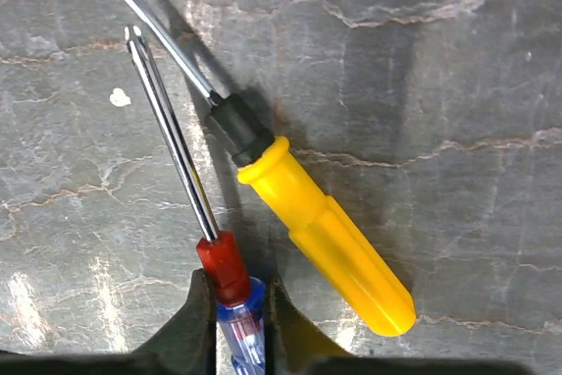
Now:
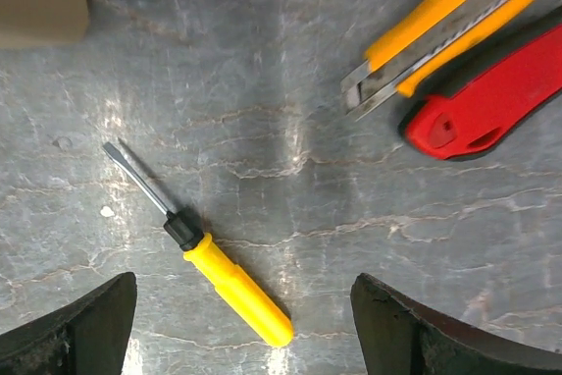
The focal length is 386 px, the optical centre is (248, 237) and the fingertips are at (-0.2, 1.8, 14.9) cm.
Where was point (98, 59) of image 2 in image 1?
out of view
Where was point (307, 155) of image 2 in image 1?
out of view
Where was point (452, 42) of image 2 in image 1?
out of view
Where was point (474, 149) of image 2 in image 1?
out of view
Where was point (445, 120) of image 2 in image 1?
out of view
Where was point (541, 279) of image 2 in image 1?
out of view
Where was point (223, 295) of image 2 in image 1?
[302, 248]
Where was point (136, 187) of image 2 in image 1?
[162, 50]
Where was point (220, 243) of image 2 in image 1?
[302, 156]
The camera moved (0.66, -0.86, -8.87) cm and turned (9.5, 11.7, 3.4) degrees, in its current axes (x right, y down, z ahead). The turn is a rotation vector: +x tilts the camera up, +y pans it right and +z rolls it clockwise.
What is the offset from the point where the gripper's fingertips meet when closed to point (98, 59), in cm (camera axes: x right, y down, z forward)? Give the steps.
In image 1: out of view, so can't triangulate
Depth: about 18.3 cm
Right of the camera = (x - centre x) * depth / focal length = (98 - 248) * 18.3 / 386 = -7.1 cm
Down from the camera = (y - centre y) * depth / focal length = (59 - 237) * 18.3 / 386 = -8.4 cm
From the fingertips = (right, down, depth) - fingertips = (-7.1, -8.4, 18.3) - (-0.2, 1.8, 14.9) = (-6.9, -10.2, 3.4) cm
Would the fingertips close on that exact spot? no
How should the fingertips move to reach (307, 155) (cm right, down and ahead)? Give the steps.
In image 1: out of view, so can't triangulate
Depth: about 19.8 cm
Right of the camera = (x - centre x) * depth / focal length = (307 - 248) * 19.8 / 386 = 3.0 cm
Down from the camera = (y - centre y) * depth / focal length = (155 - 237) * 19.8 / 386 = -4.2 cm
From the fingertips = (right, down, depth) - fingertips = (3.0, -4.2, 19.8) - (-0.2, 1.8, 14.9) = (3.2, -6.0, 4.9) cm
Would the fingertips close on that exact spot? no
